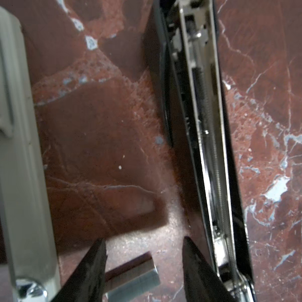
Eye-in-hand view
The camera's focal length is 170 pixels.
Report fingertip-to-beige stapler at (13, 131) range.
85 mm.
